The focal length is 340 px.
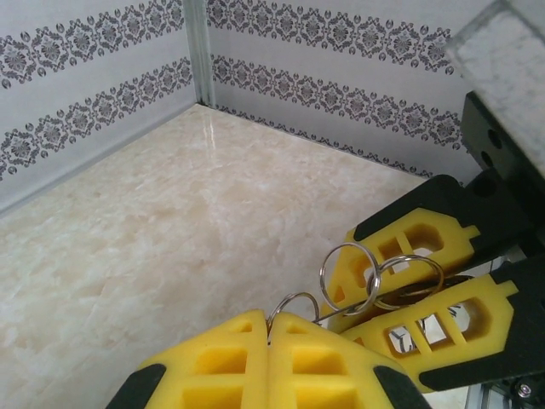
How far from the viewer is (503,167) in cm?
10.4

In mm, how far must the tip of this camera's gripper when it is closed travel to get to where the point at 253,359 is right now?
27

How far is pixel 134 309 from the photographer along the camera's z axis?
17.04 inches

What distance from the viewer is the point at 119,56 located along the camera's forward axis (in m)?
0.68

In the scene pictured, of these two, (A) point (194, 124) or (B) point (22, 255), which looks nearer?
(B) point (22, 255)

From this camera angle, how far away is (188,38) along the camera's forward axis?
0.81 m

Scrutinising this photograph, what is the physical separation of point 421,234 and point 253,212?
453 mm

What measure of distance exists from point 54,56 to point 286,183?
465 millimetres

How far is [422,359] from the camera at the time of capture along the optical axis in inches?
4.12

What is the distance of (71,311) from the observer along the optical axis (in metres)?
0.43

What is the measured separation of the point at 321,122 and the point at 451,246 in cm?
70.3

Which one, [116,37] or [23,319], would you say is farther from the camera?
[116,37]

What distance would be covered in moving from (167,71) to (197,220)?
44.0 cm

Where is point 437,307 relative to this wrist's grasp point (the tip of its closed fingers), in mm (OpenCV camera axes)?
(53, -3, 11)

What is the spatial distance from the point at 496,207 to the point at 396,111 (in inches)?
24.44

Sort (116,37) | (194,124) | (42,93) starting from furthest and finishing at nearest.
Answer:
1. (194,124)
2. (116,37)
3. (42,93)

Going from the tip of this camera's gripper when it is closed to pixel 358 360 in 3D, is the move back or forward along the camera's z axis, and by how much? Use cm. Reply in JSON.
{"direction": "back", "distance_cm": 2.7}

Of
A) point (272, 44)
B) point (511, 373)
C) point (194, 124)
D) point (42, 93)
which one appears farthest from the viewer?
point (194, 124)

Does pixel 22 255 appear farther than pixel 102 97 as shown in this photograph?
No

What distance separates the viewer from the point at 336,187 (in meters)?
0.62

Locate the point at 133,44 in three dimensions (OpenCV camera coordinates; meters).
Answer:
(-0.280, -0.340, 0.695)

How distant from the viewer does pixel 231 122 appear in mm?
794

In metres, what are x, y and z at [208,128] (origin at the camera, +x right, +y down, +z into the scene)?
(-0.135, -0.182, 0.773)

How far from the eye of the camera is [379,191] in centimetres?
60.8

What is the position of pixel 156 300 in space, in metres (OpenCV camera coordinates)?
(-0.147, 0.123, 0.444)

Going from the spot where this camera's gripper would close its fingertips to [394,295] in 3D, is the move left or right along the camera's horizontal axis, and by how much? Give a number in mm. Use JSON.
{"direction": "right", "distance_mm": 45}

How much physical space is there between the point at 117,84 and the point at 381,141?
1.885ft
